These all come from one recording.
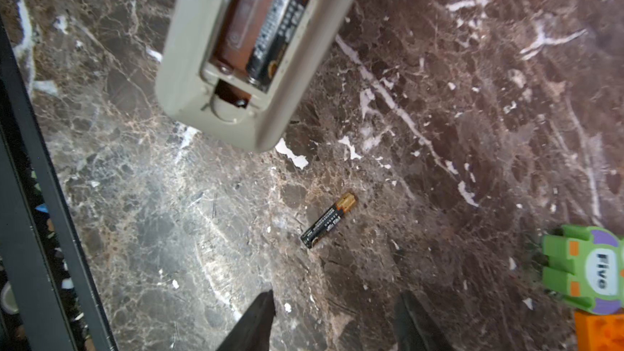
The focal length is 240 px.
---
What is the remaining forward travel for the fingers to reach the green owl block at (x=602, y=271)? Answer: 6 centimetres
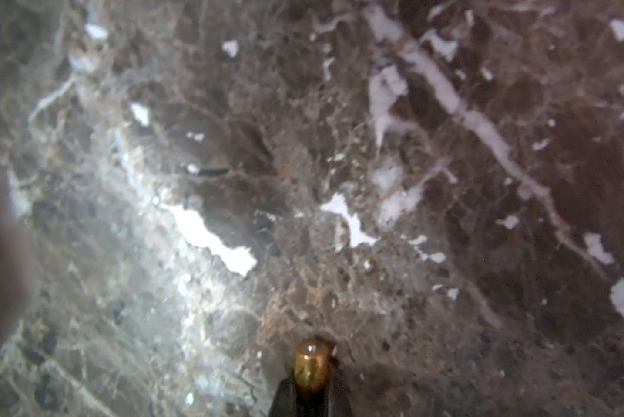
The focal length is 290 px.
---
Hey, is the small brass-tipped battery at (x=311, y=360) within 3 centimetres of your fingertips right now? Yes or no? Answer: yes
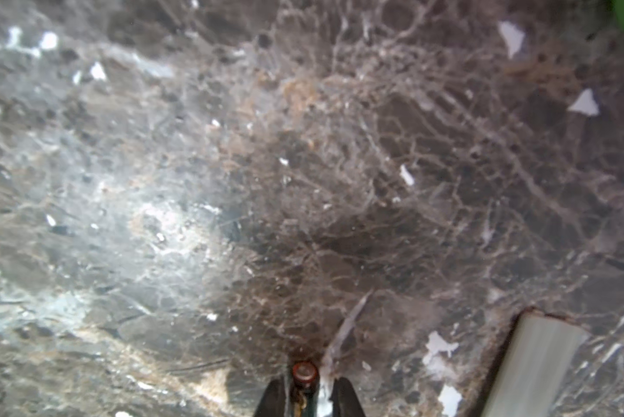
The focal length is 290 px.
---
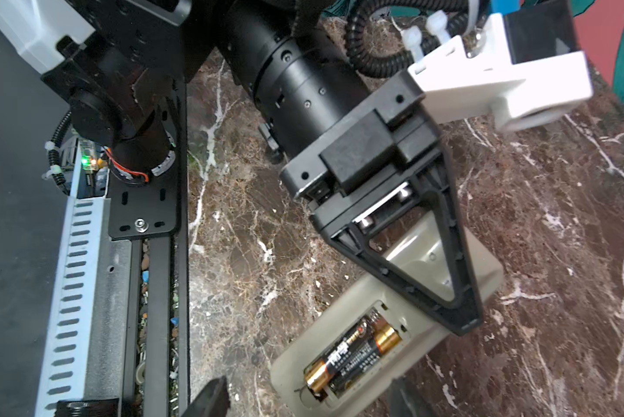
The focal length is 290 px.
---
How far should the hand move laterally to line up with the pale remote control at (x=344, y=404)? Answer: right by 2 centimetres
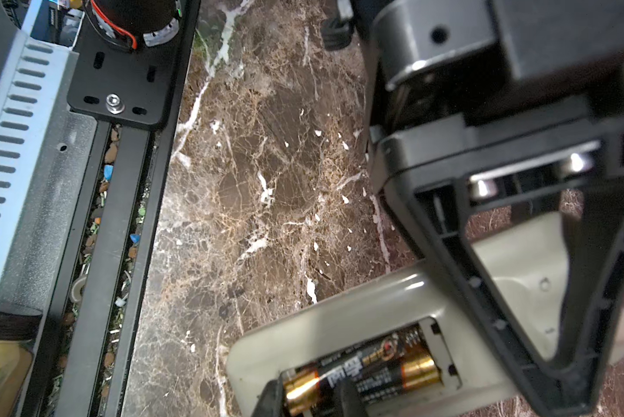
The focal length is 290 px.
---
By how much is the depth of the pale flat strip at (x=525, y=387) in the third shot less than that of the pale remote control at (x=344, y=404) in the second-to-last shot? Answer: 5 centimetres
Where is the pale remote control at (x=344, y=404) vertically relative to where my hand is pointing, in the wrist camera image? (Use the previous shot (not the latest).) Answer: down by 6 centimetres
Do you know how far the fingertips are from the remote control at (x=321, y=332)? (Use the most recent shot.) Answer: 2 centimetres
